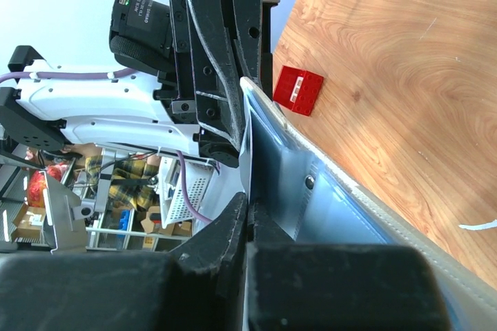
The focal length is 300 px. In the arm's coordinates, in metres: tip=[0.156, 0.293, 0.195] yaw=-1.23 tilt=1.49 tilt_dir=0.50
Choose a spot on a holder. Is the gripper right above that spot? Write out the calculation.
Holder: at (345, 207)
Going straight down, the gripper lands at: (468, 241)
Error right in the image ≈ 0.057 m (measured in the arm's xy plane; from this camera angle, the point appears left of the landing spot)
Error up in the image ≈ -0.022 m (measured in the arm's xy plane; from this camera angle, the point appears above the landing spot)
Image right, in the arm's axes = (cos(yaw), sin(yaw)) = (cos(-1.23), sin(-1.23)) = (0.334, -0.942)
Image up, in the arm's axes = (-sin(yaw), cos(yaw)) = (0.942, 0.334)
Move = error right × image right + error up × image up = 0.057 × (0.334, -0.942) + (-0.022) × (0.942, 0.334) = (-0.002, -0.061) m
Target = tip + move = (0.156, 0.293) + (-0.002, -0.061) = (0.154, 0.232) m
Distance to move = √((-0.002)² + (-0.061)²) = 0.061 m
Lined up (within 0.02 m)? 0.061 ≥ 0.02, so no
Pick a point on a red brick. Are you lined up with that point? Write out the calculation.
Red brick: at (297, 90)
Going straight down, the gripper lands at: (468, 241)
Error right in the image ≈ -0.154 m
Error up in the image ≈ 0.266 m
Image right, in the arm's axes = (cos(yaw), sin(yaw)) = (cos(-1.23), sin(-1.23)) = (0.334, -0.942)
Image up, in the arm's axes = (-sin(yaw), cos(yaw)) = (0.942, 0.334)
Move = error right × image right + error up × image up = -0.154 × (0.334, -0.942) + 0.266 × (0.942, 0.334) = (0.199, 0.234) m
Target = tip + move = (0.156, 0.293) + (0.199, 0.234) = (0.355, 0.527) m
Distance to move = √(0.199² + 0.234²) = 0.307 m
Lined up (within 0.02 m)? 0.307 ≥ 0.02, so no
